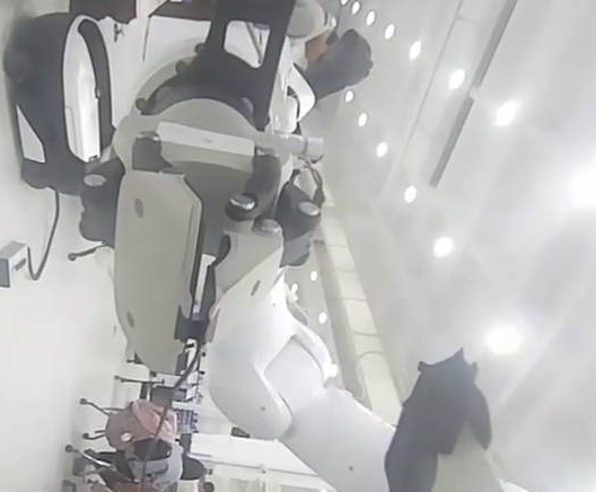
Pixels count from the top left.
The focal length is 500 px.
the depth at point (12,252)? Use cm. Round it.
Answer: 209 centimetres
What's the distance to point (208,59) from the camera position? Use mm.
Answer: 245 millimetres
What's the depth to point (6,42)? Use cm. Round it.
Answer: 196 centimetres
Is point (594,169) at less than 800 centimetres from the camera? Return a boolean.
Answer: true
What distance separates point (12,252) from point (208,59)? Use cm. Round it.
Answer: 222 centimetres
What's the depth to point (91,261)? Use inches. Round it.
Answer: 136 inches
